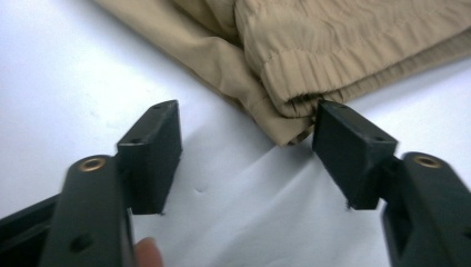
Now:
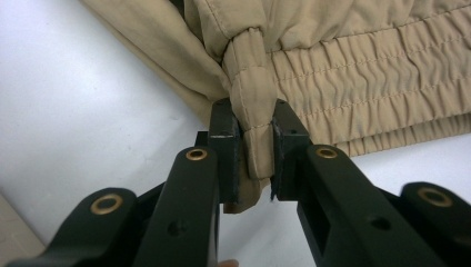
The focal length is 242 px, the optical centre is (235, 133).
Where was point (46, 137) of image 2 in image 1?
[9, 97]
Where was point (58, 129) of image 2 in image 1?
[24, 91]
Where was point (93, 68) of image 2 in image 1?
[79, 42]
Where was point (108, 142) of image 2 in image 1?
[72, 107]
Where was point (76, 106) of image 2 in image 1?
[50, 72]
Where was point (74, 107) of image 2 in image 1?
[49, 73]
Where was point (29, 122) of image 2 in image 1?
out of view
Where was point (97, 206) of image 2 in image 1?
on the gripper
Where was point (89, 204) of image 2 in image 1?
on the gripper
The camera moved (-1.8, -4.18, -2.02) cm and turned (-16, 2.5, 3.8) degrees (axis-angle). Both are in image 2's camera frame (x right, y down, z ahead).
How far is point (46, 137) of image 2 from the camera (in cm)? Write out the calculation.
Match in image 1: (9, 97)
Lens distortion: small
Without the rotation = (9, 97) rotated by (16, -2.5, -3.8) degrees = (-35, 38)
Shift in y = 38 − 137 = -99 px
Pixels from centre = 38 − 133 = -95 px
Depth = (focal length × move down − pixels from centre × move ahead) / shift = (242 × (-4.18) − (-95) × (-2.02)) / (-99) = (-1011.56 − 191.9) / (-99) = -1203.46 / (-99) = 12.2 cm
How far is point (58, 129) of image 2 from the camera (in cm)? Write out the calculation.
Match in image 1: (24, 91)
Lens distortion: small
Without the rotation = (24, 91) rotated by (16, -2.5, -3.8) degrees = (-20, 29)
Shift in y = 29 − 129 = -100 px
Pixels from centre = 29 − 133 = -104 px
Depth = (focal length × move down − pixels from centre × move ahead) / shift = (242 × (-4.18) − (-104) × (-2.02)) / (-100) = (-1011.56 − 210.08) / (-100) = -1221.64 / (-100) = 12.2 cm
